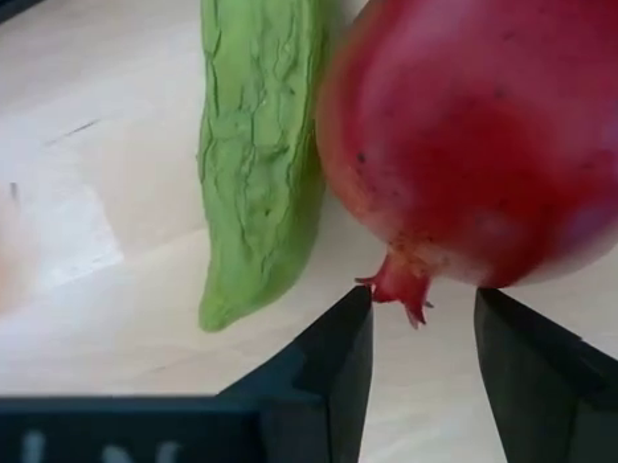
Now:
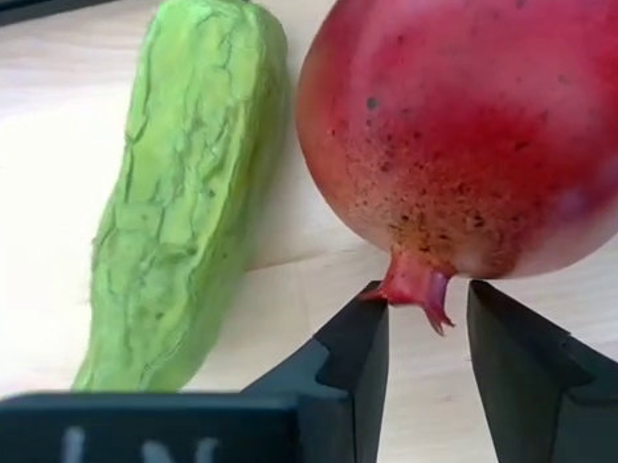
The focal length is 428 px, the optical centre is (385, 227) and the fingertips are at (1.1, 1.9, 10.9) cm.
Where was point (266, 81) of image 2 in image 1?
out of view
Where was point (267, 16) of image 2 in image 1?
out of view
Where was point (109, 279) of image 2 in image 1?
[217, 187]
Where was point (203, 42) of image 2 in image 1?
out of view
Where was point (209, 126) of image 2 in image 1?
[278, 25]
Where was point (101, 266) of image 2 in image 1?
[208, 176]
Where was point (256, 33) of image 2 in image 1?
out of view
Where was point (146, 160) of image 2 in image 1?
[227, 71]
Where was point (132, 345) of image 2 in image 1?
[250, 242]
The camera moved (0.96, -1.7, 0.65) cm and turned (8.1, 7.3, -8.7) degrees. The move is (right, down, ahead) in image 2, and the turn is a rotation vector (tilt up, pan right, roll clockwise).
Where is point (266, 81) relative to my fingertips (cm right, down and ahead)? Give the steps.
Match in image 1: out of view, so can't triangulate
Depth by eye ~ 12.1 cm
Right of the camera = (x - centre x) * depth / focal length = (266 - 385) * 12.1 / 428 = -3.4 cm
Down from the camera = (y - centre y) * depth / focal length = (81 - 227) * 12.1 / 428 = -4.1 cm
Offset = (right, down, depth) - fingertips = (-3.4, -4.1, 12.1) - (1.1, 1.9, 10.9) = (-4.5, -6.0, 1.2) cm
Would closing now pinch that exact spot? no
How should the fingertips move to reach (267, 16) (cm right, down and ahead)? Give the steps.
Match in image 1: out of view, so can't triangulate
Depth by eye ~ 12.2 cm
Right of the camera = (x - centre x) * depth / focal length = (267 - 385) * 12.2 / 428 = -3.4 cm
Down from the camera = (y - centre y) * depth / focal length = (16 - 227) * 12.2 / 428 = -6.0 cm
Offset = (right, down, depth) - fingertips = (-3.4, -6.0, 12.2) - (1.1, 1.9, 10.9) = (-4.5, -7.9, 1.3) cm
Would closing now pinch that exact spot? no
